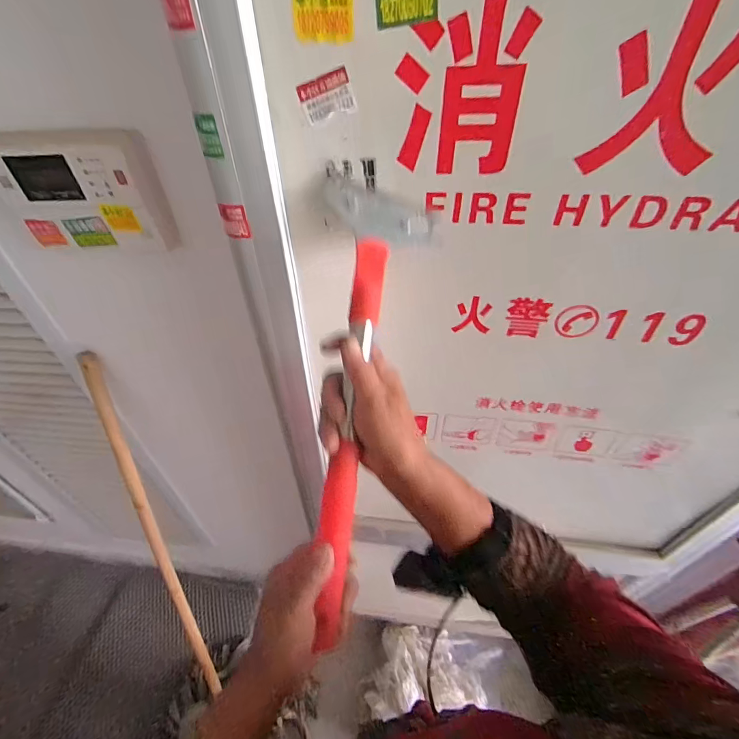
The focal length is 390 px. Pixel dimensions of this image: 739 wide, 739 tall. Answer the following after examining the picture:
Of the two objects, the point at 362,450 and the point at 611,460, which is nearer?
the point at 362,450

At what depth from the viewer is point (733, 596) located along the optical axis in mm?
717

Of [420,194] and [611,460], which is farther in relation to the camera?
[611,460]

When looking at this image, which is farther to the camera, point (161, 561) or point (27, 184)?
point (161, 561)

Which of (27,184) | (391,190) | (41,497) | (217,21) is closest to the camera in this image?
(217,21)

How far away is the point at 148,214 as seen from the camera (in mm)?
444

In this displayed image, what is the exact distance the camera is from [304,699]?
1152mm

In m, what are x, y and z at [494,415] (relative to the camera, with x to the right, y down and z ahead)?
(0.166, 0.063, 0.525)

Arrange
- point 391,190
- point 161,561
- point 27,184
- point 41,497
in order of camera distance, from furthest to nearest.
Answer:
point 41,497, point 161,561, point 27,184, point 391,190

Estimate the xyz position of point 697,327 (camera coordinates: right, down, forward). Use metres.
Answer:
(0.316, -0.039, 0.390)

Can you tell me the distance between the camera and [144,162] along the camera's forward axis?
425 mm

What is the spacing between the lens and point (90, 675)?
132.9 cm

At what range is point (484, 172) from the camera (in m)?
0.327

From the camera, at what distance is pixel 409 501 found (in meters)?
0.340

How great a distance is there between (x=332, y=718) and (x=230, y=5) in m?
1.566

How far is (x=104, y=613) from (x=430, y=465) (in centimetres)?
170.8

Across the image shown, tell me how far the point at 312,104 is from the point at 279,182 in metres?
0.062

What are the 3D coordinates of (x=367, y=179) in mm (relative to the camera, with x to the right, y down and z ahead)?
(-2, -161, 338)

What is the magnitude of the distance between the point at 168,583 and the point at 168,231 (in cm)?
76.0

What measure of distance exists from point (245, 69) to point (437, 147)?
0.150m

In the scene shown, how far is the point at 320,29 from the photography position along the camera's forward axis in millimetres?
271

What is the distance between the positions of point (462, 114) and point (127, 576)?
5.876ft

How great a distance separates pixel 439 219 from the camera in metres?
0.357
